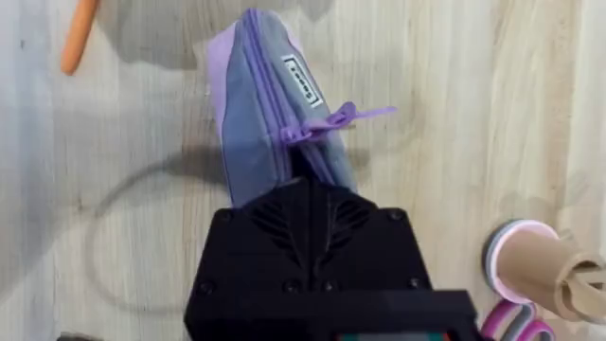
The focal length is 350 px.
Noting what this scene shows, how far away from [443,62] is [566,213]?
200mm

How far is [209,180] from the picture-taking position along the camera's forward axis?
0.280 meters

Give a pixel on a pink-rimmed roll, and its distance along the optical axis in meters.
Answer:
[525,260], 0.294 meters

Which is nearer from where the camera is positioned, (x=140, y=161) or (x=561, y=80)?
(x=140, y=161)

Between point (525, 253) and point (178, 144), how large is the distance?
30.5cm

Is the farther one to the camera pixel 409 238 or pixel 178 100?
pixel 178 100

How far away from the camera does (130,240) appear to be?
0.272 meters

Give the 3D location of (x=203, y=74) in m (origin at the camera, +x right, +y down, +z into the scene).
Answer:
(-0.082, -0.072, 0.273)

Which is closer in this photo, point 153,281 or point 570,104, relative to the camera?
point 153,281

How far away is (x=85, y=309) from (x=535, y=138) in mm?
421

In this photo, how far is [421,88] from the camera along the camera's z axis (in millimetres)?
308

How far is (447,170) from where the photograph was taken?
0.319 meters

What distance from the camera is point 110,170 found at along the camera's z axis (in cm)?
26.6

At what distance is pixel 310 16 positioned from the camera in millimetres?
285

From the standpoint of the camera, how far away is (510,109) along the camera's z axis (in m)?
0.327

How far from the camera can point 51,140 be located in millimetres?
257

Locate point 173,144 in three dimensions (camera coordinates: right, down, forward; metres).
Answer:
(-0.105, -0.016, 0.273)

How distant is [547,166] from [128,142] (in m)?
0.380
